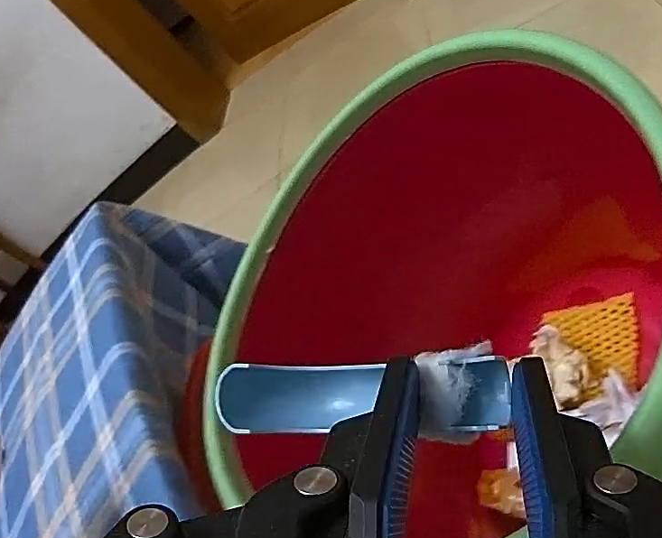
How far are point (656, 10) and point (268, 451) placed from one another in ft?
3.59

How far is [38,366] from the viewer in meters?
0.39

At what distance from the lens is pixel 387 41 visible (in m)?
1.50

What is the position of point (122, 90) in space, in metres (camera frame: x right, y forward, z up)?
(-0.755, 1.793, 0.591)

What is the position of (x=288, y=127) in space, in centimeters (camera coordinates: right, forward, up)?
(-13.1, 158.1, 40.1)

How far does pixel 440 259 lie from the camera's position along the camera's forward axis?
368mm

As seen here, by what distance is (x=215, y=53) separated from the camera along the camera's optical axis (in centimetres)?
214.8

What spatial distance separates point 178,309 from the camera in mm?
474

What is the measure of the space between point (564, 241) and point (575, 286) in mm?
59

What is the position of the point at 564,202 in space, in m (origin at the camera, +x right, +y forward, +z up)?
(0.143, 0.323, 0.041)

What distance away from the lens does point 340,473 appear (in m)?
0.08

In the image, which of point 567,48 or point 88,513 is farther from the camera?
point 88,513

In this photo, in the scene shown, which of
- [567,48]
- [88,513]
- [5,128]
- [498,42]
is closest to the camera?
[567,48]

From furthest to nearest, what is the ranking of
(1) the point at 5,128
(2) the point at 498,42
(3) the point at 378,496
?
(1) the point at 5,128, (2) the point at 498,42, (3) the point at 378,496

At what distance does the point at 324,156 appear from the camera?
1.014 ft

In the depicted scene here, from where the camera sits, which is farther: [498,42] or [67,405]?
[67,405]

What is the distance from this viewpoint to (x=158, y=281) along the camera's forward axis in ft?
1.56

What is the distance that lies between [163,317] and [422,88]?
0.29m

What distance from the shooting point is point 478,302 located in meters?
0.40

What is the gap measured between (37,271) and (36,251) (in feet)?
0.36

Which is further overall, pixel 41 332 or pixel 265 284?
pixel 41 332

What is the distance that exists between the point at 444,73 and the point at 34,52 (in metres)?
1.88

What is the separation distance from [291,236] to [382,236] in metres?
0.06
